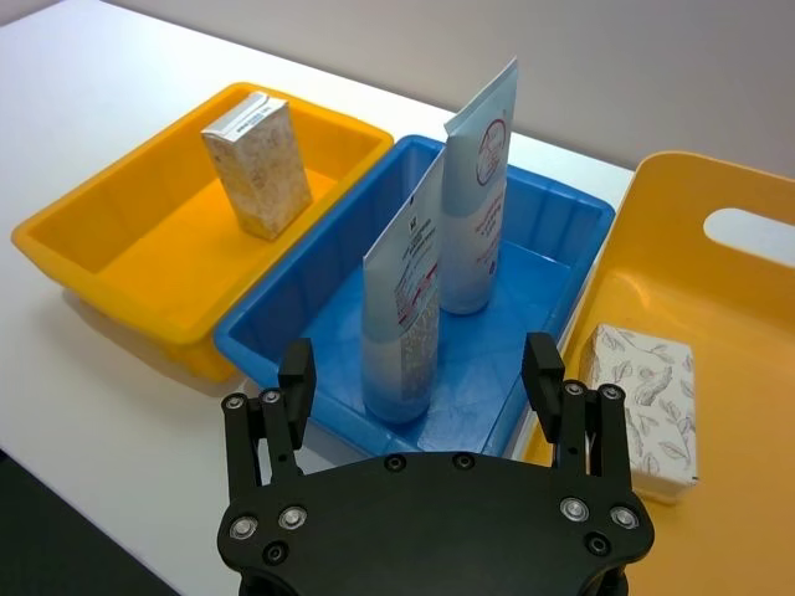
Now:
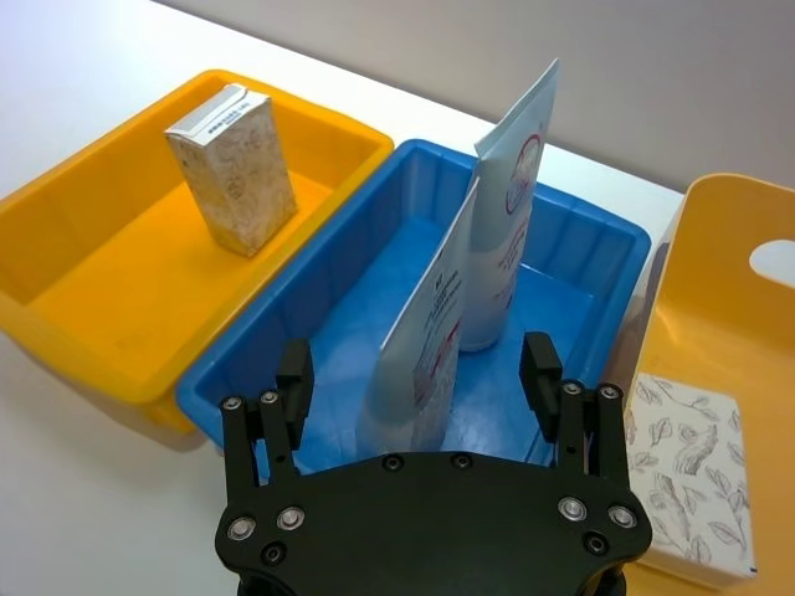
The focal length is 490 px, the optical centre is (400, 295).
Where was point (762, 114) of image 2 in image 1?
[719, 104]
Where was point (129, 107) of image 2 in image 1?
[166, 118]
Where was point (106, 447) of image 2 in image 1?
[154, 394]
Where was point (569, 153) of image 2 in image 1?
[555, 146]
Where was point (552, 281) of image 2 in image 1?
[535, 256]
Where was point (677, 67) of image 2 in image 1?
[642, 66]
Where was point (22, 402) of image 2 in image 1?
[86, 360]
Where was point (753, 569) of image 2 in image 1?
[695, 477]
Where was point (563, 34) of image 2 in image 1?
[542, 40]
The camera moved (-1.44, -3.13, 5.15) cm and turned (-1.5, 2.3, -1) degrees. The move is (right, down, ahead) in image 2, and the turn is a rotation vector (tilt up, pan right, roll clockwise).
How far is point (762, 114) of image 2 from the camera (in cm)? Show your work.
In image 1: (719, 104)
Lens distortion: small
Corrected for the turn = (719, 104) rotated by (1.5, -2.3, 1) degrees = (698, 99)
Disparity in x = 698 − 762 = -64 px
Pixels from centre = 698 − 400 = 298 px
Depth = (focal length × move right − pixels from centre × move ahead) / disparity = (490 × (-1.44) − 298 × 5.15) / (-64) = (-705.6 − 1534.7) / (-64) = -2240.3 / (-64) = 35.0 cm
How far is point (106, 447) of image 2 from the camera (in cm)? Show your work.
In image 1: (154, 394)
Lens distortion: small
Corrected for the turn = (154, 394) rotated by (1.5, -2.3, 1) degrees = (129, 378)
Disparity in y = 378 − 447 = -69 px
Pixels from centre = 378 − 295 = 83 px
Depth = (focal length × move down − pixels from centre × move ahead) / disparity = (490 × (-3.13) − 83 × 5.15) / (-69) = (-1533.7 − 427.45) / (-69) = -1961.15 / (-69) = 28.4 cm
